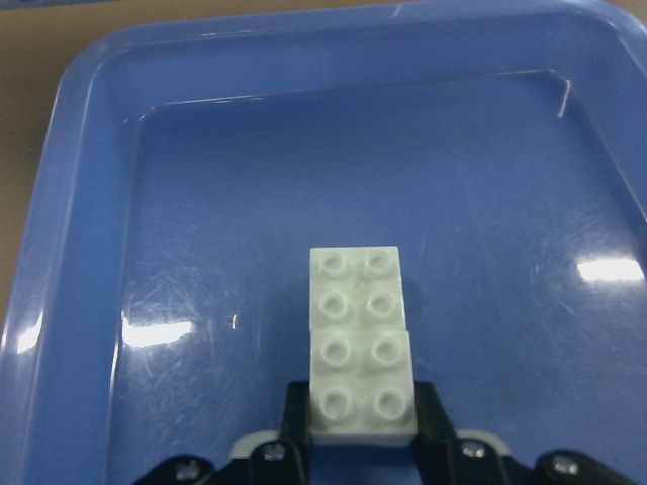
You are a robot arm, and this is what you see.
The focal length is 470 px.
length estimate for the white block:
0.065 metres
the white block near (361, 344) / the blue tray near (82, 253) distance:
0.106 metres
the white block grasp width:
0.031 metres
